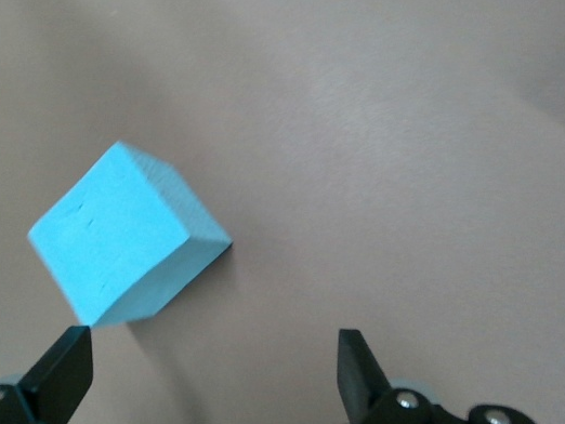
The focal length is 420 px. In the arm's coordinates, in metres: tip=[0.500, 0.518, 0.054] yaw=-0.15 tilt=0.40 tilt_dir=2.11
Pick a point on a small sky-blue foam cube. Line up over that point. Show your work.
Small sky-blue foam cube: at (127, 238)
Where the gripper would land: (257, 317)
Gap right in the image ≈ -0.045 m
Gap up in the image ≈ 0.041 m
Image right, in the arm's axes = (cos(yaw), sin(yaw)) = (cos(-0.15), sin(-0.15)) = (0.989, -0.149)
Image up, in the arm's axes = (-sin(yaw), cos(yaw)) = (0.149, 0.989)
Move = gap right · image right + gap up · image up = -0.045 · (0.989, -0.149) + 0.041 · (0.149, 0.989) = (-0.038, 0.047) m
New position = tip + move = (0.500, 0.518) + (-0.038, 0.047) = (0.462, 0.565) m
Distance to move = √((-0.038)² + 0.047²) = 0.060 m
Lined up to begin with (within 0.02 m)? 0.060 ≥ 0.02, so no
